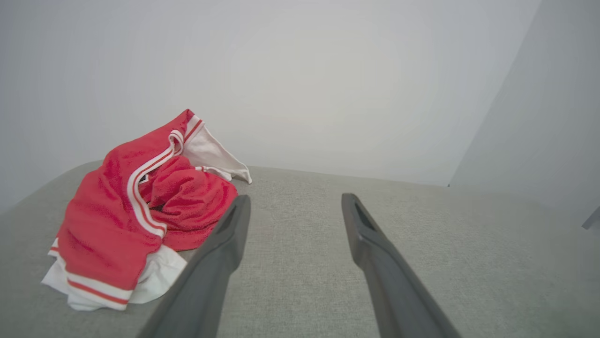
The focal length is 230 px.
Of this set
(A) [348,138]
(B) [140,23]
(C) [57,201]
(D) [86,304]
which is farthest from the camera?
(A) [348,138]

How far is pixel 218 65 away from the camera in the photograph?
0.505 m

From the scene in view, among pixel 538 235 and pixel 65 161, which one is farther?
pixel 65 161

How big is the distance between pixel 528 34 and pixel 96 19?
1.008 meters

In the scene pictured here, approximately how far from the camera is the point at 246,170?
375 mm

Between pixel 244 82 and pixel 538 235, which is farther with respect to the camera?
pixel 244 82

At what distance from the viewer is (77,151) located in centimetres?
54.2

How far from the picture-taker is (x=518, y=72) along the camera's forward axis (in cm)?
60.3

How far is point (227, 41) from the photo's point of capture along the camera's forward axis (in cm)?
48.7

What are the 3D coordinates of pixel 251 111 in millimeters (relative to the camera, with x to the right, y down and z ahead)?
(-113, -124, 563)

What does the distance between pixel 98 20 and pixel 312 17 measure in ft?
1.410

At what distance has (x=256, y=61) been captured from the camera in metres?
0.515

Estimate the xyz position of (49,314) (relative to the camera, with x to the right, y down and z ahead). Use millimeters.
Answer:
(-209, 128, 177)

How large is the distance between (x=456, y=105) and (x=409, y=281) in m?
0.743

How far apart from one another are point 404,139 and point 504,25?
1.219 feet

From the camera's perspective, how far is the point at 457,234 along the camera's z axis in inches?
12.66

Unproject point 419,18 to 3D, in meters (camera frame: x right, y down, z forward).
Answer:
(0.282, -0.336, 0.523)

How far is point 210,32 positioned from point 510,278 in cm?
64.1

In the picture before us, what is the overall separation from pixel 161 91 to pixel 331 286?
20.67 inches

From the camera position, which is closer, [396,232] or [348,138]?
[396,232]

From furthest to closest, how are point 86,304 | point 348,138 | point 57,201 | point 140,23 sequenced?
point 348,138, point 140,23, point 57,201, point 86,304

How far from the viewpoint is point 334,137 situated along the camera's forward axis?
62.9 cm

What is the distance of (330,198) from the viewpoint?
36.4cm
